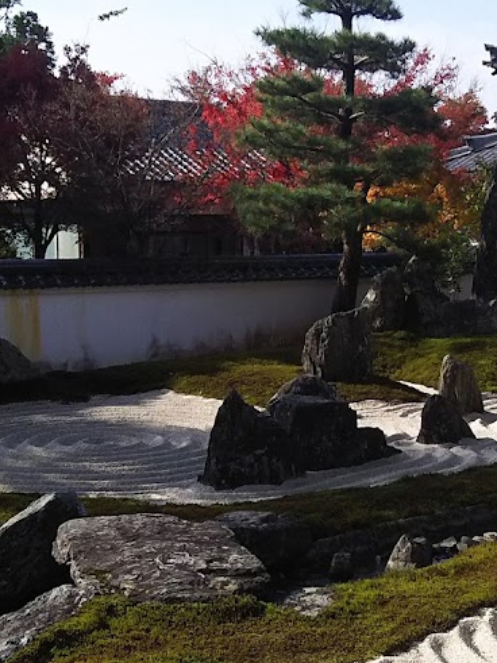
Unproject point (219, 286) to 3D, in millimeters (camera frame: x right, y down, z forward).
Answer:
(-483, -751, 20150)

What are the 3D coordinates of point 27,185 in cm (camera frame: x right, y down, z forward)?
(-408, -270, 2235)

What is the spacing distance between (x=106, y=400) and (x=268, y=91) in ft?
20.0

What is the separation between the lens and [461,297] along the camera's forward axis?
74.2ft

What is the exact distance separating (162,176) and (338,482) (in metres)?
13.0

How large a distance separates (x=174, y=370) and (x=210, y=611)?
35.9 ft

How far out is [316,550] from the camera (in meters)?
8.79

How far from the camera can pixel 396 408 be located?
15090 mm

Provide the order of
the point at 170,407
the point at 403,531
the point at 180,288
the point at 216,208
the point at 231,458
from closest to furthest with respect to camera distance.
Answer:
the point at 403,531
the point at 231,458
the point at 170,407
the point at 180,288
the point at 216,208

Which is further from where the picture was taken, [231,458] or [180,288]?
[180,288]

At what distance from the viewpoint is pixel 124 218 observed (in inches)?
840

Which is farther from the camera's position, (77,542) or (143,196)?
(143,196)

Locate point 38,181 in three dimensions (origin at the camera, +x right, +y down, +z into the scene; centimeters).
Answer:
(-365, -261, 2106)

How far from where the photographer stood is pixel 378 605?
7073 millimetres

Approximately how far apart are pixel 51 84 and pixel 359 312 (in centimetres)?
736

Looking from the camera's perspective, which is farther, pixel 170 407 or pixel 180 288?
pixel 180 288

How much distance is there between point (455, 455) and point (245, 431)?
245cm

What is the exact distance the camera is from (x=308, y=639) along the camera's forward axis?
637 cm

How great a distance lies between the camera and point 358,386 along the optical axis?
1600 centimetres

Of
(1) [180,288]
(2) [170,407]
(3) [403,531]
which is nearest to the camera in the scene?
(3) [403,531]

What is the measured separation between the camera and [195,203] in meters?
22.6

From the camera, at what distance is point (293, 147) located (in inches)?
753

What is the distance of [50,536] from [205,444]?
5.00 meters
